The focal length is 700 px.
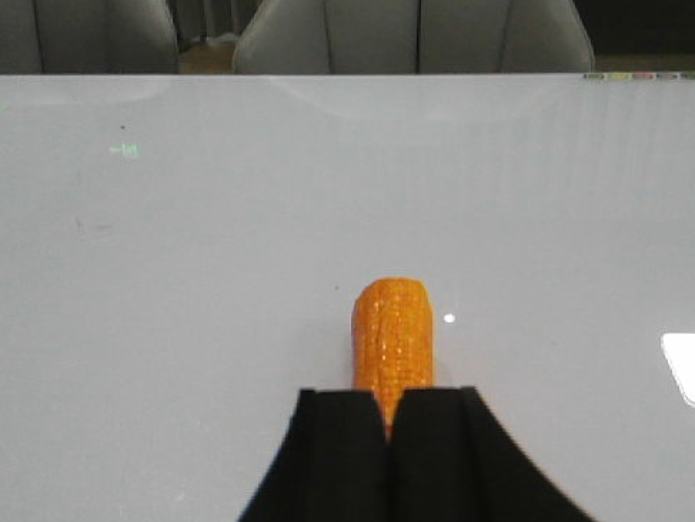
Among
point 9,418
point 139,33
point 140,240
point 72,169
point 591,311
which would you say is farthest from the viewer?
point 139,33

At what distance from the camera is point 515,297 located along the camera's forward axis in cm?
44.2

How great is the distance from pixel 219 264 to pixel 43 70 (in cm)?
87.6

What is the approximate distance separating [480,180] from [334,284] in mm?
197

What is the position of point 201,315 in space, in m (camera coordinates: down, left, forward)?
(0.034, 0.089, 0.438)

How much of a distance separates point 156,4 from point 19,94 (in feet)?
1.04

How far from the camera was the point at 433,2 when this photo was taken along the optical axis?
996 millimetres

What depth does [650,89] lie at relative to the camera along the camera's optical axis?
787 mm

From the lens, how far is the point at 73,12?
1.14 m

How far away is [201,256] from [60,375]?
137 millimetres

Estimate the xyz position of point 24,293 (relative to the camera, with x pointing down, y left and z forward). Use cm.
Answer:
(2.1, 20.8, 46.7)

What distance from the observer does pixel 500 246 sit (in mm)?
497

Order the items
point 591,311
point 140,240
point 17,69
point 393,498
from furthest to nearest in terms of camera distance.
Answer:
point 17,69 → point 140,240 → point 591,311 → point 393,498

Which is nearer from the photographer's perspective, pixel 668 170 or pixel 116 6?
pixel 668 170

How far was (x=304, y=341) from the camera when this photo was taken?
1.351ft

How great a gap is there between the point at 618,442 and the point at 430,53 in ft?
2.57

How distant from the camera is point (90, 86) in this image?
85.2 cm

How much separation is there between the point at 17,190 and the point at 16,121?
0.596 feet

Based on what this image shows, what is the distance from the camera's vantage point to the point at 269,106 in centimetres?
77.9

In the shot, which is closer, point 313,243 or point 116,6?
point 313,243

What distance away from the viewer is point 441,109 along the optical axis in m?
0.75

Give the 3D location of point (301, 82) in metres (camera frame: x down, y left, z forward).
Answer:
(-0.216, 0.055, 0.850)

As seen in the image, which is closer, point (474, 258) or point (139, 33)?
point (474, 258)
